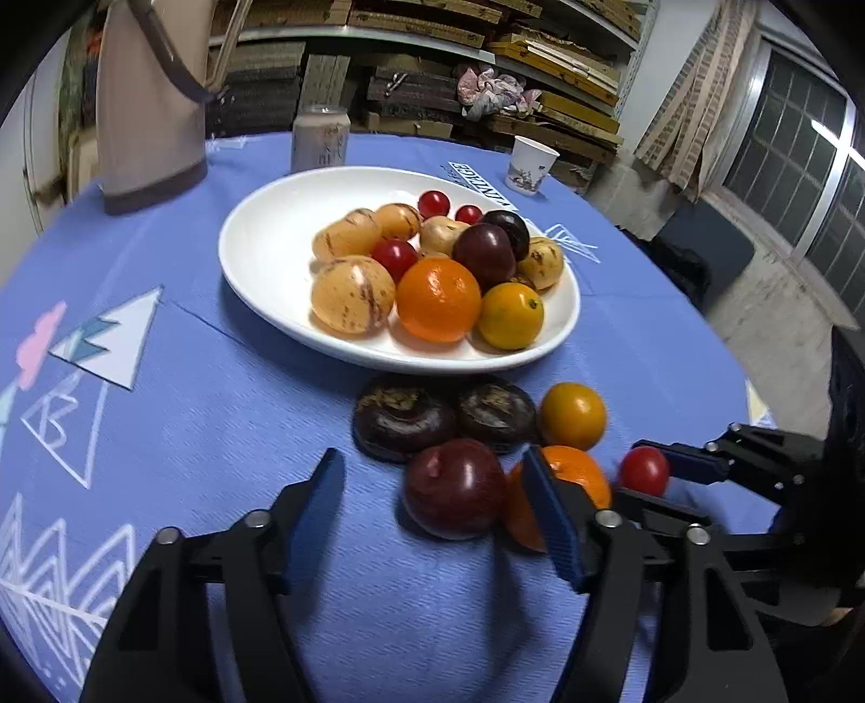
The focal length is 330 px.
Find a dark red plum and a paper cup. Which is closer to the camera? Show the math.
Dark red plum: at (454, 487), depth ≈ 11.2 cm
Paper cup: at (533, 165), depth ≈ 41.0 cm
Depths: 11.2 < 41.0
Answer: dark red plum
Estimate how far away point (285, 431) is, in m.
0.141
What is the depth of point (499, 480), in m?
0.121
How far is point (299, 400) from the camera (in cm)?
15.3
